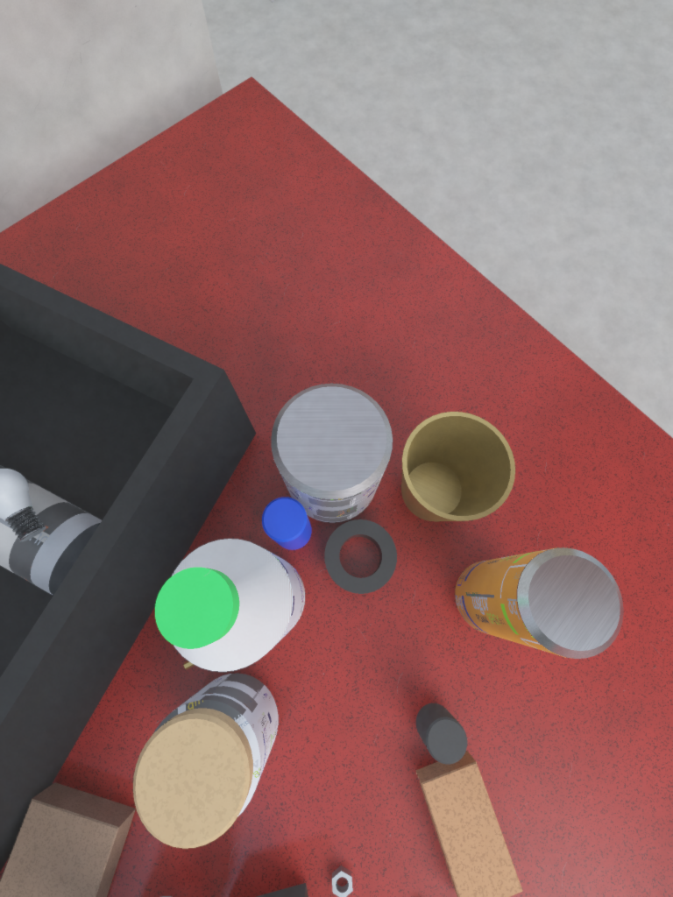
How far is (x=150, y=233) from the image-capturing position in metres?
0.453

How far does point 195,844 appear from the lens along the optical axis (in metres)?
0.221

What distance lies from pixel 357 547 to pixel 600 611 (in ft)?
0.591

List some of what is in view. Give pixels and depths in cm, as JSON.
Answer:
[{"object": "jar", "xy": [205, 761], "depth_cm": 23.0}, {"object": "can", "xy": [543, 601], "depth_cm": 22.9}]

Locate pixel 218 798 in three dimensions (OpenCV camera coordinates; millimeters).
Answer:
(-57, 170, 226)

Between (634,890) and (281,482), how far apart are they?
365 millimetres

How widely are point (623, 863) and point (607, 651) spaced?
0.131 meters

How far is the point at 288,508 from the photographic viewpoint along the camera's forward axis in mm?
307

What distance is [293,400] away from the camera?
28.6cm

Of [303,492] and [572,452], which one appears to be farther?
[572,452]

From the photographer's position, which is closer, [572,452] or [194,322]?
[572,452]

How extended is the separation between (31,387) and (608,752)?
1.754ft

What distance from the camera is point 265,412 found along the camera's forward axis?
0.400 m

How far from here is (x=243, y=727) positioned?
250mm

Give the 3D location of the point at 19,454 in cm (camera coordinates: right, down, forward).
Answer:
(-26.3, 0.5, 38.5)

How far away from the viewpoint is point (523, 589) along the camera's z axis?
232 mm

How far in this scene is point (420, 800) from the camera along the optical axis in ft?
1.046

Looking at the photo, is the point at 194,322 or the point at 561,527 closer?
the point at 561,527
